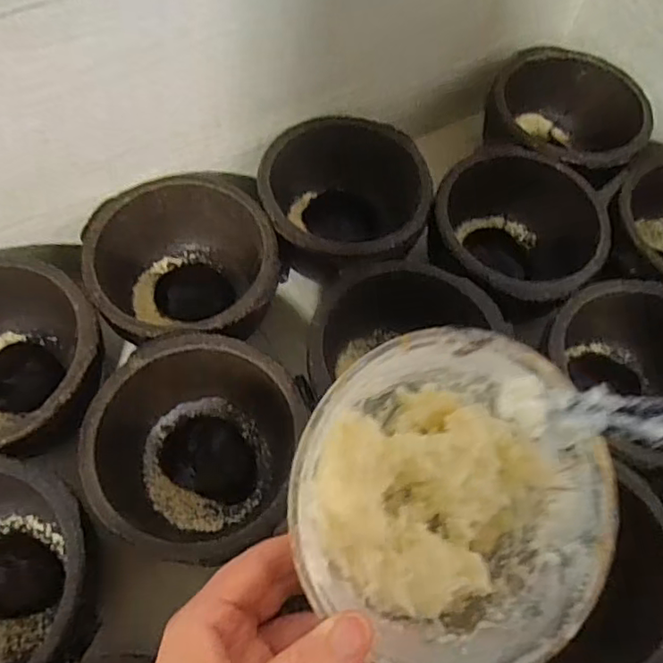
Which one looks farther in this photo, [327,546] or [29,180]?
[29,180]

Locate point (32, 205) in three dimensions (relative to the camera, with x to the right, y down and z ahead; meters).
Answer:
(-0.219, -0.092, 0.432)

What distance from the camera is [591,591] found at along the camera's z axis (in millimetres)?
252

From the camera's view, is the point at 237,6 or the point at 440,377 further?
the point at 237,6

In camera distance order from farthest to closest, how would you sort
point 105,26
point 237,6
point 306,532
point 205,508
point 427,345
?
point 205,508 > point 237,6 > point 105,26 > point 427,345 > point 306,532

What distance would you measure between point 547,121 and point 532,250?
0.163 m

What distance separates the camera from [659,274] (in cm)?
47.3

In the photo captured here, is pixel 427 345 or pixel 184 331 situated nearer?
pixel 427 345

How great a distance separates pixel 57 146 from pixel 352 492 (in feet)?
1.047

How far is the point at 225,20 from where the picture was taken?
398 mm

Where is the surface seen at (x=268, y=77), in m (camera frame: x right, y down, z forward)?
(-0.049, -0.197, 0.456)

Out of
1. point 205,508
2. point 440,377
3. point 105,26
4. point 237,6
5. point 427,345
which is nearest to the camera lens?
point 427,345

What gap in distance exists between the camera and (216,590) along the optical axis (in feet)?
0.819

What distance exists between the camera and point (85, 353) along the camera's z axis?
1.342 ft

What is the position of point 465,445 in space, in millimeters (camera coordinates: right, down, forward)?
(65, 55, 283)

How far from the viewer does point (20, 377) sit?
470 millimetres

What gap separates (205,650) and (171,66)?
1.177 feet

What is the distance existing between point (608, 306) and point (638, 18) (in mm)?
265

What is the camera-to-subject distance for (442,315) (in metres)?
0.554

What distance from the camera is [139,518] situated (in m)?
0.422

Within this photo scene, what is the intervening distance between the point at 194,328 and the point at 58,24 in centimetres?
20.3

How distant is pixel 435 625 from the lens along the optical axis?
0.882 feet

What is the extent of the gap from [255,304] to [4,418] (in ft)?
0.717
